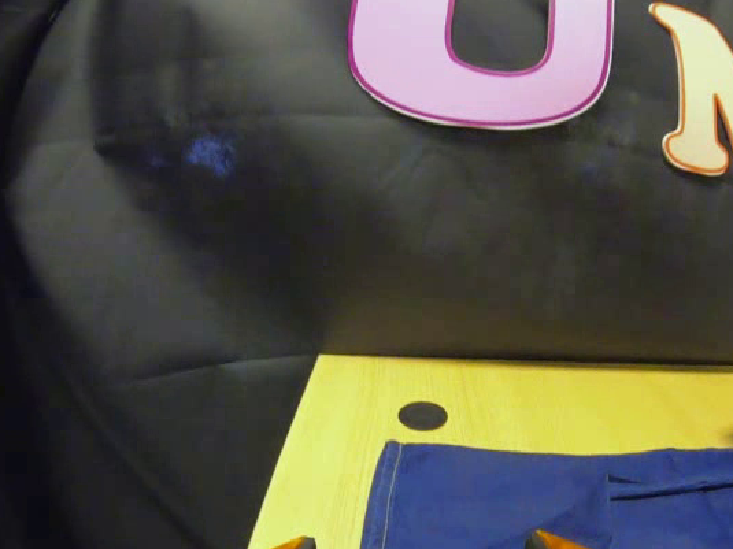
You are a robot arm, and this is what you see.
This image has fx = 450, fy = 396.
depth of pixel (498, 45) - 40.8cm.
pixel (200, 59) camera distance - 42.0cm.
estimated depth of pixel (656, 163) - 43.2cm.
